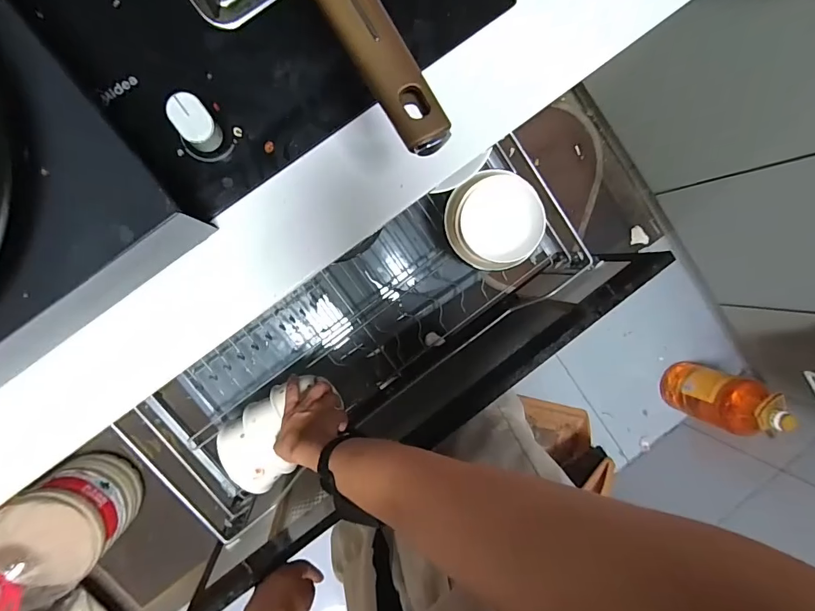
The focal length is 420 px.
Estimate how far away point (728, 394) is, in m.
1.133
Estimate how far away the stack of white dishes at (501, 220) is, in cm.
60.8
